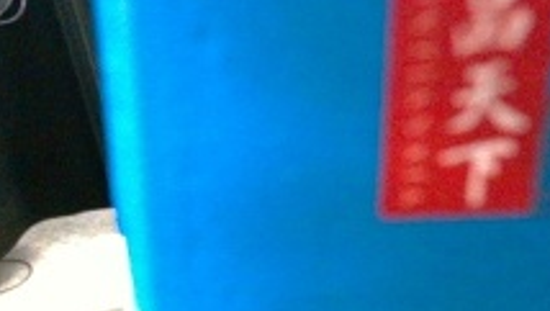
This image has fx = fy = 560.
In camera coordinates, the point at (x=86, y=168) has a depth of 1.80 metres.
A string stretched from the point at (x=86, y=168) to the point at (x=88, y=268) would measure 0.33 metres.
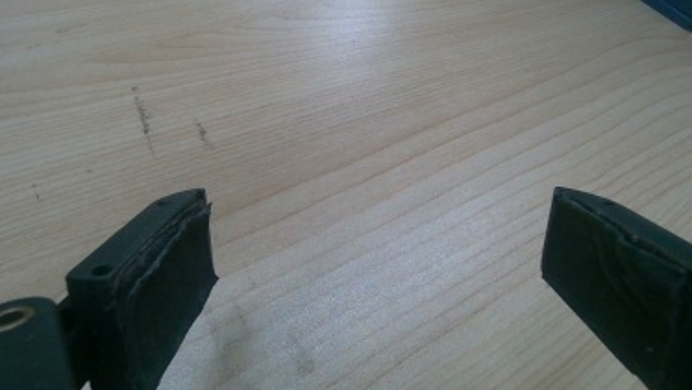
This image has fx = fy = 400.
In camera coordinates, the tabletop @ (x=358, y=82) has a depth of 0.19 metres.
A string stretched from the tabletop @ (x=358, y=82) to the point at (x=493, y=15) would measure 0.11 metres.
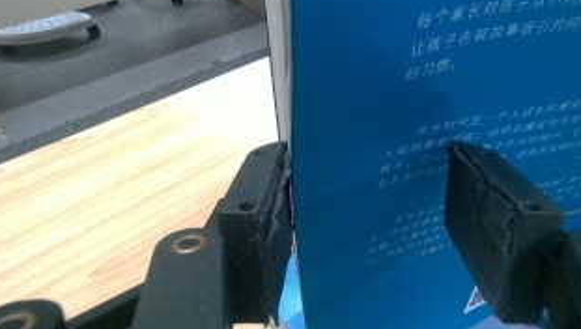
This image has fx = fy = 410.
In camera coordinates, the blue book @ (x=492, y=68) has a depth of 0.10 metres.
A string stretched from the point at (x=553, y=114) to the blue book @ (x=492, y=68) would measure 0.03 metres.
